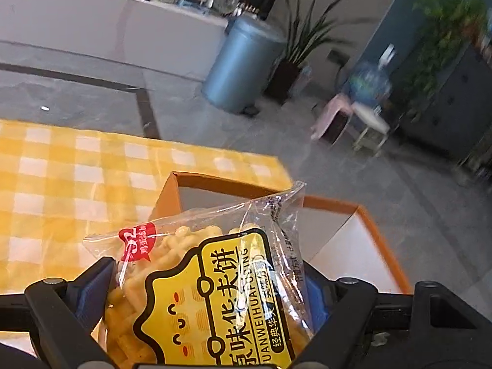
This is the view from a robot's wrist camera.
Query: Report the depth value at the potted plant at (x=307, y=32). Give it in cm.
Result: about 178.6 centimeters
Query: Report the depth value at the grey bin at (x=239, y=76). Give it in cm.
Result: about 151.4 centimeters
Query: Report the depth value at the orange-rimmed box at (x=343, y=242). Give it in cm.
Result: about 37.4 centimeters
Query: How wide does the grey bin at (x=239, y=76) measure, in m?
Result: about 0.243 meters
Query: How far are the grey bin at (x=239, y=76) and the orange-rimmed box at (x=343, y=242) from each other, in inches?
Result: about 49.0 inches
